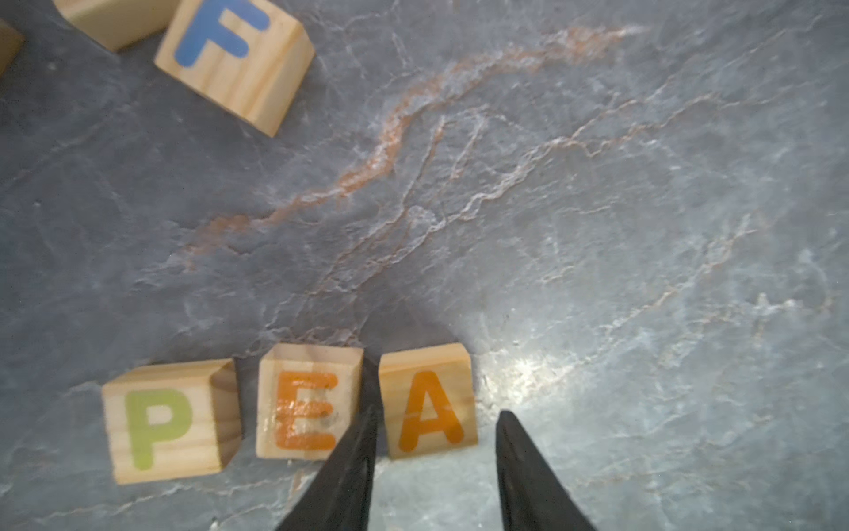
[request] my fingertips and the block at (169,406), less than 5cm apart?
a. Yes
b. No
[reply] b
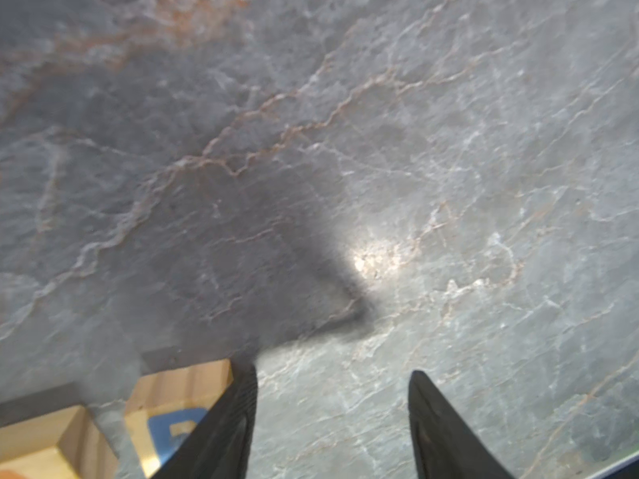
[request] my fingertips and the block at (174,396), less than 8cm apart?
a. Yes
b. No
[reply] a
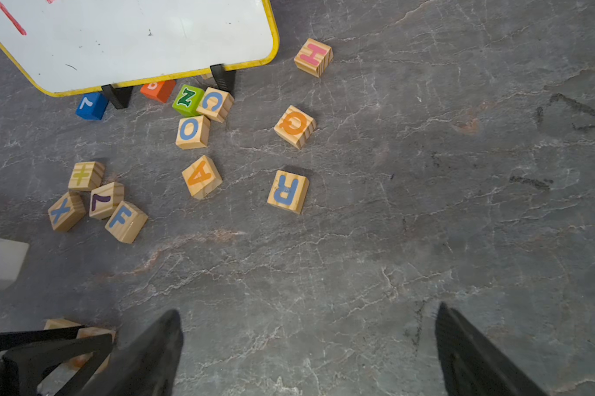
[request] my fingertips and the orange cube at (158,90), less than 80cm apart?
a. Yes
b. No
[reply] a
